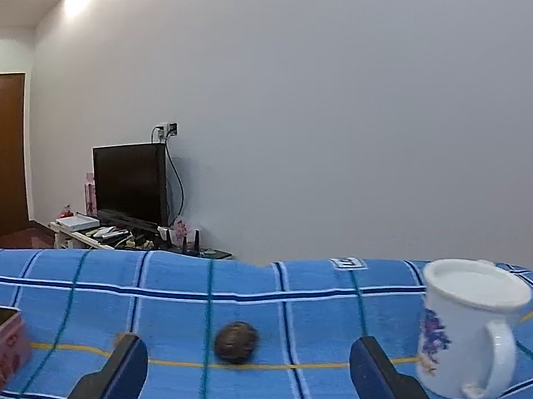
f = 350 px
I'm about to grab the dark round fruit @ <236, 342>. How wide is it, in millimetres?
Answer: Approximately 41mm
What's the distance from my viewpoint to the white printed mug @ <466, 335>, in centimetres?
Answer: Approximately 21.5cm
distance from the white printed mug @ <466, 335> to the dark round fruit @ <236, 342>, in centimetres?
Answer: Approximately 19.1cm
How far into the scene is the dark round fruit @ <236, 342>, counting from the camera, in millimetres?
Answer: Approximately 296mm
